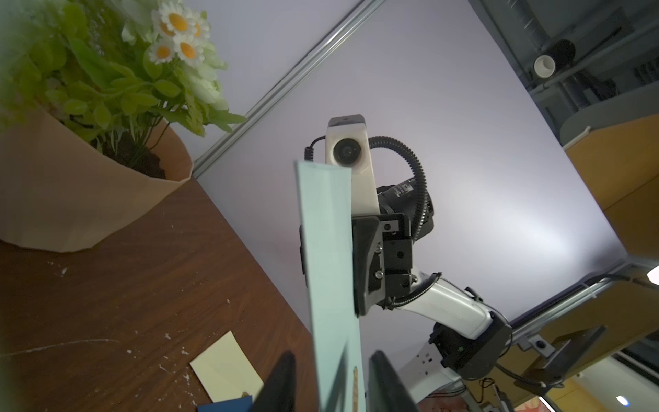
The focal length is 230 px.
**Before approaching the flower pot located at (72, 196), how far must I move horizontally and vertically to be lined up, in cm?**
left 27.9, up 0.1

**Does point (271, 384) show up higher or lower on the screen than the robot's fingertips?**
lower

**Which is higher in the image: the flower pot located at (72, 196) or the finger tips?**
the flower pot located at (72, 196)

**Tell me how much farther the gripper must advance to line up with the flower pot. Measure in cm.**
17.4

